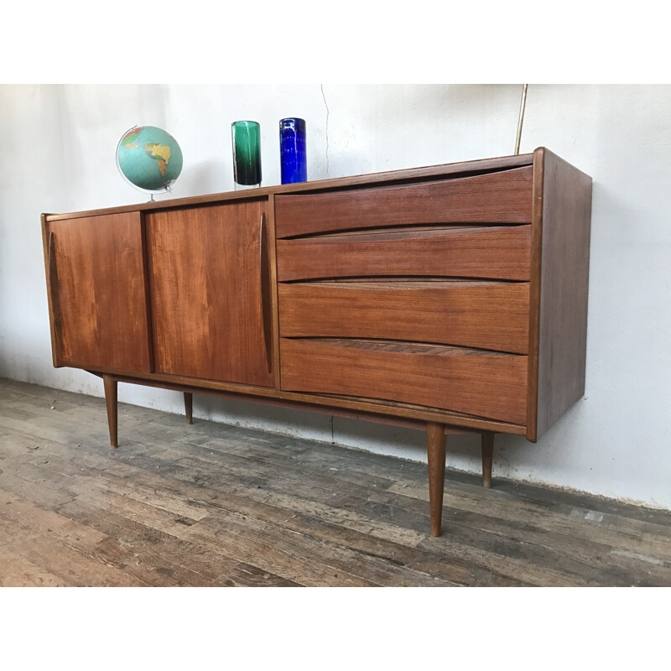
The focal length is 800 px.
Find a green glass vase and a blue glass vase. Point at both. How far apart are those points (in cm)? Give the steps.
Green glass vase: pixel (247, 153), depth ≈ 271.4 cm
Blue glass vase: pixel (293, 151), depth ≈ 261.6 cm
Difference in the image plane ≈ 16.3 cm
Depth difference = 271.4 - 261.6 = 9.8 cm
Total distance = √(difference in the image plane² + depth difference²) = √(16.3² + 9.8²) = 19.0 cm
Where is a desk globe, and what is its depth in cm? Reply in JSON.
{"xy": [149, 158], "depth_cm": 289.0}
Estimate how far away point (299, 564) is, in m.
2.10
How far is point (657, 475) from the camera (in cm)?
239.7
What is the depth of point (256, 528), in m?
2.30
